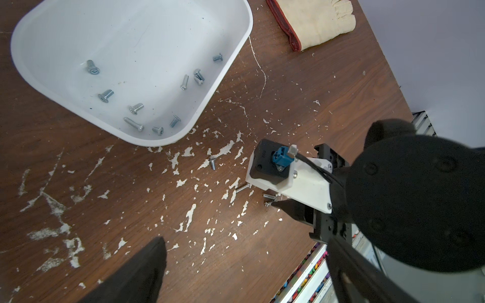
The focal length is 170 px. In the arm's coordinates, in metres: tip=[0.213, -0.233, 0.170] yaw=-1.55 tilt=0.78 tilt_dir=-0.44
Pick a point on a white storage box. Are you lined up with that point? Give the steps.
White storage box: pixel (105, 39)
Where the gripper would land if it went straight down: (199, 212)
Gap right in the picture ≈ -0.132 m
Gap up in the picture ≈ 0.207 m
Picture right, in the arm's axes = (cos(yaw), sin(yaw)) = (cos(-1.55), sin(-1.55)) = (0.021, -1.000)
Picture up, in the arm's axes = (-sin(yaw), cos(yaw)) = (1.000, 0.021)
Move = gap right * picture right + gap up * picture up = -0.132 * (0.021, -1.000) + 0.207 * (1.000, 0.021) = (0.204, 0.136) m
Target = tip + move = (0.213, -0.233) + (0.204, 0.136) = (0.417, -0.097) m
Distance to move = sqrt(0.204^2 + 0.136^2) = 0.245 m
Lined up (within 0.02 m)? 0.245 >= 0.02, so no
